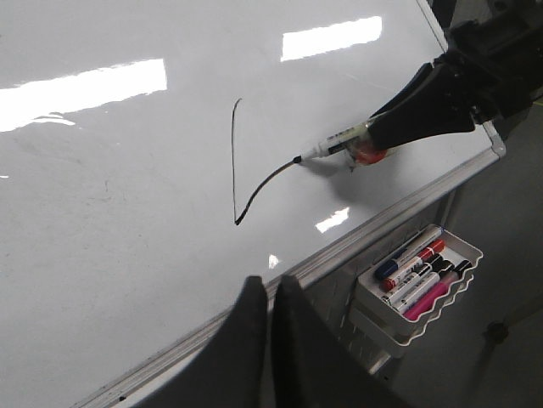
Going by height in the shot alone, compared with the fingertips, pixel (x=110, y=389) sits lower.
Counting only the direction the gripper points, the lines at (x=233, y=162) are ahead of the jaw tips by 205 millimeters.
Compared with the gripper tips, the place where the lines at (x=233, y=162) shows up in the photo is higher.
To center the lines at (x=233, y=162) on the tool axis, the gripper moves 26 millimeters left and 22 millimeters down.
